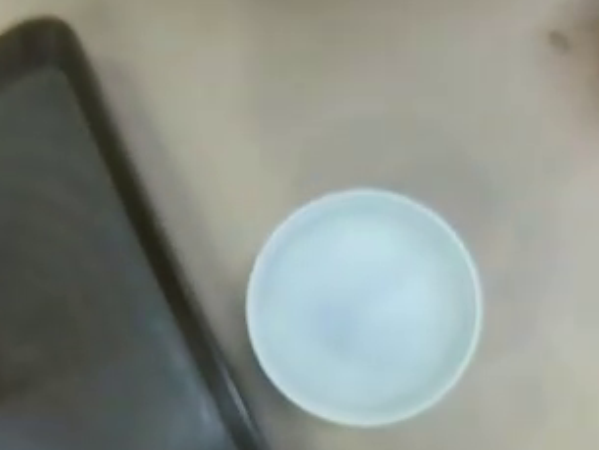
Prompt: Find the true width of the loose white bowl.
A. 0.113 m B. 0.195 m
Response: A

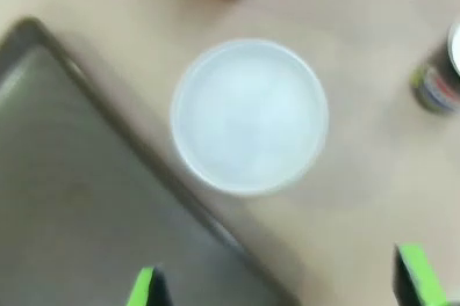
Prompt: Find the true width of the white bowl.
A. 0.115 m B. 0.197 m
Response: A

